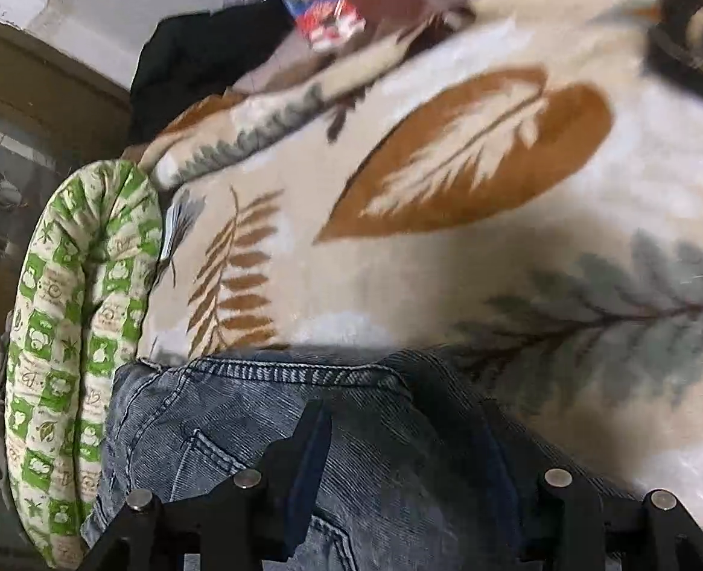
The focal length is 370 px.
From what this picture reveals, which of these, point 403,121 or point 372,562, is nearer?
point 372,562

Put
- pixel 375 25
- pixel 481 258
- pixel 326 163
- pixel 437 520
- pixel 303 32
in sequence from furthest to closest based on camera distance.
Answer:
pixel 303 32, pixel 375 25, pixel 326 163, pixel 481 258, pixel 437 520

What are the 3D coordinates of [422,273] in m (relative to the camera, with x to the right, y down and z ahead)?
(0.032, -0.006, 0.168)

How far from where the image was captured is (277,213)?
25.8cm

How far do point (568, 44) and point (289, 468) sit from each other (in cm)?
23.9

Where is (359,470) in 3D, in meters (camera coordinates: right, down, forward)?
(0.002, 0.069, 0.126)

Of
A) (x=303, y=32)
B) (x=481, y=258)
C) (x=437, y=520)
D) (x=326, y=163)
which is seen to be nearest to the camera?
(x=437, y=520)

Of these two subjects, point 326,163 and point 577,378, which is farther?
point 326,163

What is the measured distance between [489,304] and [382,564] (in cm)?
11.3

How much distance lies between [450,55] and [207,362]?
24.7cm

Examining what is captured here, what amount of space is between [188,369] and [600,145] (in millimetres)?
254

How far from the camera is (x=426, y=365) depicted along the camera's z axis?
124mm

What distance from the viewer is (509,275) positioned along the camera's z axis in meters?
0.142

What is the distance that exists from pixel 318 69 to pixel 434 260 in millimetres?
226

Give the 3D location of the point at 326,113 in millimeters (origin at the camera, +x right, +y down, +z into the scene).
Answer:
(-23, -135, 268)

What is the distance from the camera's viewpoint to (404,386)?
0.127 m

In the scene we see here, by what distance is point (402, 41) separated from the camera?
0.226 meters

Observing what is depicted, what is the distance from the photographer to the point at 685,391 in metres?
0.085

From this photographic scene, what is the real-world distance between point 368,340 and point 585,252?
105 millimetres

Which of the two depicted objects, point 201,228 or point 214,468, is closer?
point 214,468

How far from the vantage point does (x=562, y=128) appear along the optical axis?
0.143 metres

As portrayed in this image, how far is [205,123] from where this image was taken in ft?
1.072

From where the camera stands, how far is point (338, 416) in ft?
0.456
